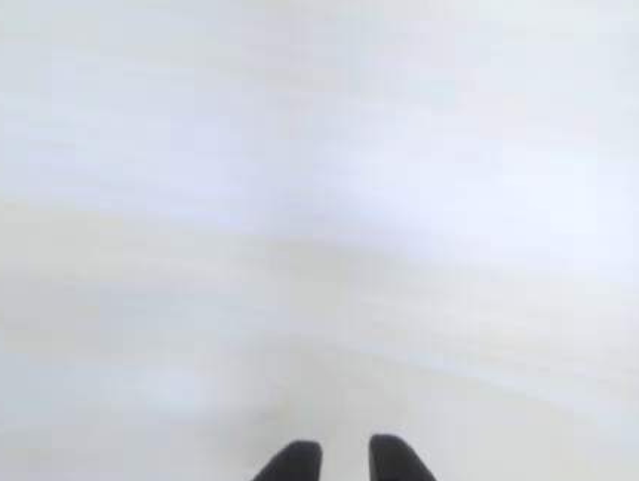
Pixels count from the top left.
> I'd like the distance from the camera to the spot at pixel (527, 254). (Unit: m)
Approximately 0.171 metres
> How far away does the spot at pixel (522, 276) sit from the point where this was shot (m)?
Approximately 0.170 metres
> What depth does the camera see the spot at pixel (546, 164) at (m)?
Approximately 0.175 metres
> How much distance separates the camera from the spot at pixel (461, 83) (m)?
Approximately 0.175 metres
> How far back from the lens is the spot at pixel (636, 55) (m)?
Approximately 0.178 metres
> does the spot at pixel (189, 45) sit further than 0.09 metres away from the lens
Yes
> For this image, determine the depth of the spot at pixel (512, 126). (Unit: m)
Approximately 0.176 metres
